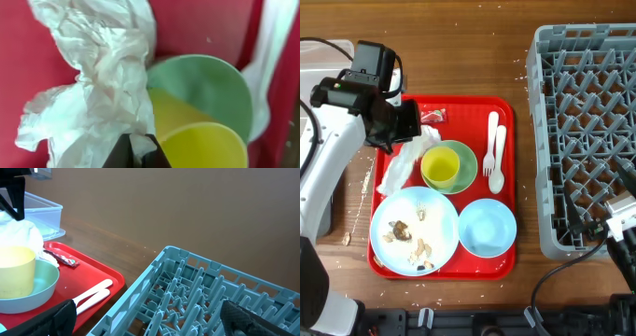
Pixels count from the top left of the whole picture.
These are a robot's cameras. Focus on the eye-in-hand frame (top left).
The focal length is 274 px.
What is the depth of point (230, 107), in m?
0.224
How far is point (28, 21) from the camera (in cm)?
19.7
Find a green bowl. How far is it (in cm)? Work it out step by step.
Position in the image: (207, 88)
Edges: (163, 60), (251, 112)
Span in pixels = √((251 − 163)² + (112 − 60)²) = 102 px
Physical span ≈ 8.2 cm
Depth = focal length × physical span ÷ span in pixels = 274 × 8.2 ÷ 102 = 22.0 cm
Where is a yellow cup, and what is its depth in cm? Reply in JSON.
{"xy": [207, 160], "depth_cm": 18.5}
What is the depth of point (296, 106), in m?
0.296
